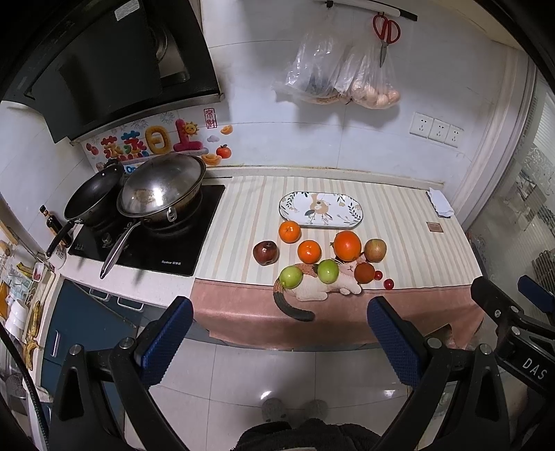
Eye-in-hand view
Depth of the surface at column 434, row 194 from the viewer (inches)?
~28.8 in
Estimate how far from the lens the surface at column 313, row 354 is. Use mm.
~1076 mm
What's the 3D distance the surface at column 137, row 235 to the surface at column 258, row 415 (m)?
~1.082 m
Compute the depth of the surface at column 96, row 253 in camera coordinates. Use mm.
~607 mm
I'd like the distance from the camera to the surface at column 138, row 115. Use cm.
~53.3 cm
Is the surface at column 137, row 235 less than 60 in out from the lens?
Yep
